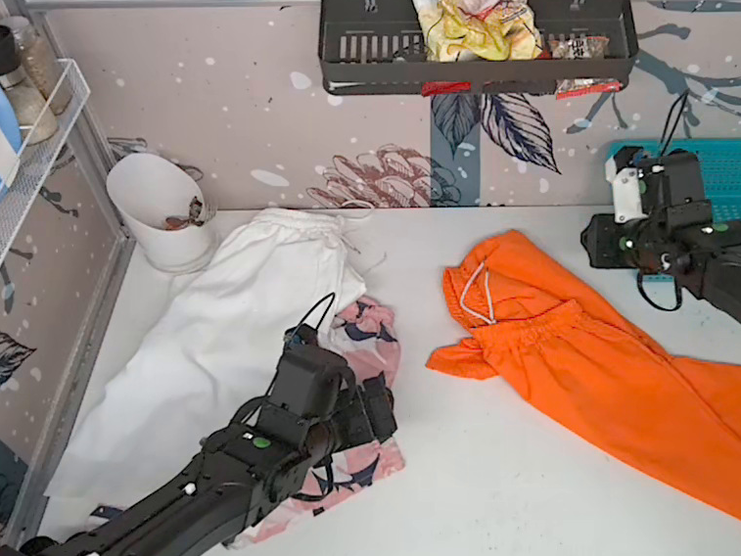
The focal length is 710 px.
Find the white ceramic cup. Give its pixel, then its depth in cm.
(164, 208), 113.2 cm
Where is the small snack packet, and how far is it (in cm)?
(565, 46), 92.4 cm
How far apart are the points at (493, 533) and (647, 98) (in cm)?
71.1
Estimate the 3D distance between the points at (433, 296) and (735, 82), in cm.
58.6
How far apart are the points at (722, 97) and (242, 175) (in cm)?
81.2
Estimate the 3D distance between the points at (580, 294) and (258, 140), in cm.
58.2
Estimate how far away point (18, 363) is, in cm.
98.4
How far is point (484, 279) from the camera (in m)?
1.101
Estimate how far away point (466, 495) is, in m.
0.913
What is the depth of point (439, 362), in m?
1.034
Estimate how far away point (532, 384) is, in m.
0.988
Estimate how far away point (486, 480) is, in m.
0.926
